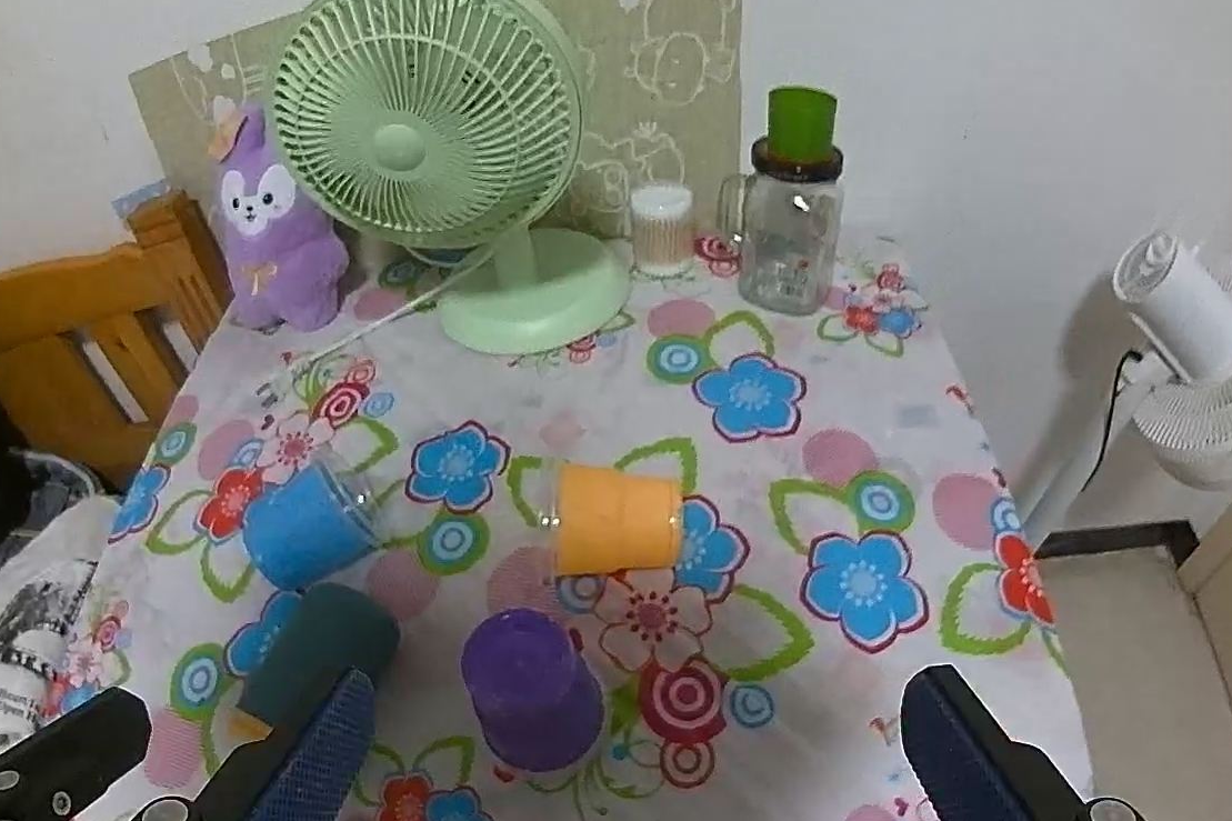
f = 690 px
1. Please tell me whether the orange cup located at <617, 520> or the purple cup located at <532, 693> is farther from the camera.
Given the orange cup located at <617, 520> and the purple cup located at <532, 693>, the farther one from the lens is the orange cup.
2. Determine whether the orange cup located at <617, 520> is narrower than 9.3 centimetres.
Yes.
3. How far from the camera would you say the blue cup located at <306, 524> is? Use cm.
The distance between the lens and the blue cup located at <306, 524> is 38.5 centimetres.
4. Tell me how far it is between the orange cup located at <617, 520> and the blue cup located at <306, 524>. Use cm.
The orange cup located at <617, 520> and the blue cup located at <306, 524> sit about 19.2 centimetres from each other.
